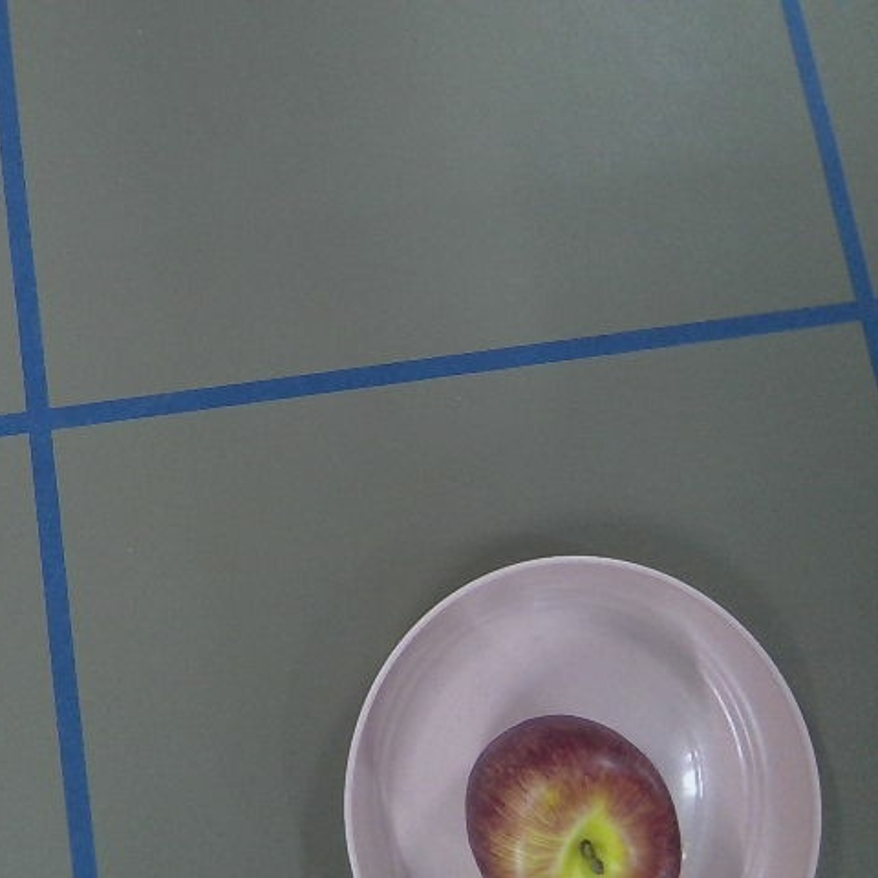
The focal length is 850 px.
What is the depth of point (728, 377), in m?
0.409
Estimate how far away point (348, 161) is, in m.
0.415
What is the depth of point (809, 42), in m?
0.439
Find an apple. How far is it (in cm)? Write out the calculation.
Position in the image: (567, 800)
Endpoints: (467, 796), (670, 796)
Span in pixels = 670 − 467 = 203 px
True span ≈ 7.4 cm
Distance = focal length × true span ÷ span in pixels = 850 × 7.4 ÷ 203 = 31.0 cm
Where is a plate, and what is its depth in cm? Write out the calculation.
Position in the image: (608, 641)
Endpoints: (359, 717), (802, 717)
Span in pixels = 802 − 359 = 443 px
True span ≈ 19.1 cm
Distance = focal length × true span ÷ span in pixels = 850 × 19.1 ÷ 443 = 36.6 cm
